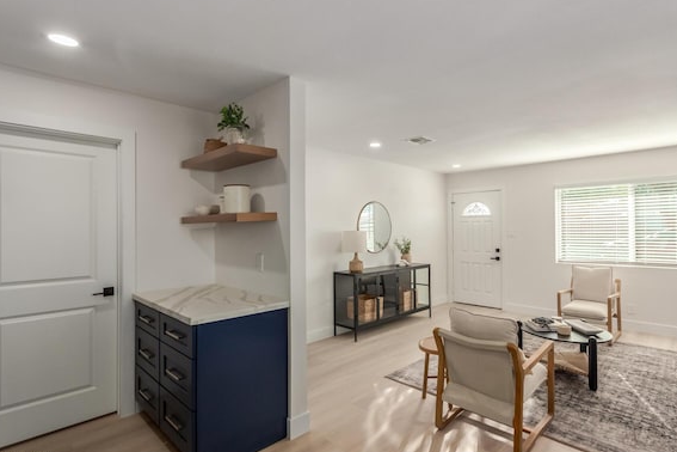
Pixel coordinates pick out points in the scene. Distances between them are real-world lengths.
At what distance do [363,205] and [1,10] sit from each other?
12.9 ft

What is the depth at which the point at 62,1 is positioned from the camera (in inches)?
66.9

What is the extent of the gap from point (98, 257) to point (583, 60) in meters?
3.46

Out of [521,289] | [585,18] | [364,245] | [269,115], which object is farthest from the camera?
[521,289]

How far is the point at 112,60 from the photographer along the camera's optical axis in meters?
2.26

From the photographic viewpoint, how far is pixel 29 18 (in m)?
1.83

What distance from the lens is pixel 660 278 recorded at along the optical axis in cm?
445

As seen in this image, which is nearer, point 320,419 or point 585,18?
point 585,18

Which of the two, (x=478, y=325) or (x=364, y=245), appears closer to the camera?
(x=478, y=325)

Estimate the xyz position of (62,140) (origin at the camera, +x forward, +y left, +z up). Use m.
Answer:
(2.59, 1.87, 0.58)

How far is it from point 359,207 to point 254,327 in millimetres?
3044

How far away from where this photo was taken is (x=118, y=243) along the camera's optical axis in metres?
2.77

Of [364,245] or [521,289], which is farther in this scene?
[521,289]

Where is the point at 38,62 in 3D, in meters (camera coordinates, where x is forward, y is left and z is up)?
(2.30, 1.80, 0.98)

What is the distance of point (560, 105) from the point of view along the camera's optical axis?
2.99m

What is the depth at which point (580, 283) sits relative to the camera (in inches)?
182

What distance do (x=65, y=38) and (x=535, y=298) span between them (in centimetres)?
605

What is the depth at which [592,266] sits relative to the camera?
4.98m

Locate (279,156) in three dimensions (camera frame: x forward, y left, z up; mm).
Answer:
(2523, 392, 472)

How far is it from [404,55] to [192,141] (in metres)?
1.87

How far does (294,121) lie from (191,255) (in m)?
1.43

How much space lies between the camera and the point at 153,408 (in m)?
2.51

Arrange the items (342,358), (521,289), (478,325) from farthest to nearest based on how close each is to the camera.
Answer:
(521,289) > (342,358) > (478,325)
